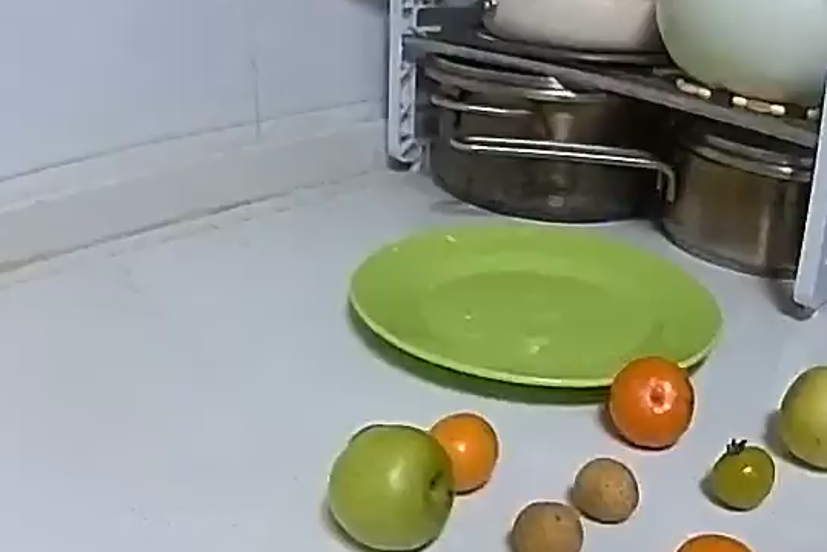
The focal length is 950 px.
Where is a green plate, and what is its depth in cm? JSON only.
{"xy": [531, 305], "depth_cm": 57.4}
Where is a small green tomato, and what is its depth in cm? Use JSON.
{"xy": [743, 475], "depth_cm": 38.8}
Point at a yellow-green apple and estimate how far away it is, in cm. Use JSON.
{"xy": [826, 417], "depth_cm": 40.2}
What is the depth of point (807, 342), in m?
0.542
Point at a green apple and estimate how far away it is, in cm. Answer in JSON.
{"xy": [389, 488], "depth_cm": 35.9}
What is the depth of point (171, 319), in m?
0.568
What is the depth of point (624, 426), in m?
0.437
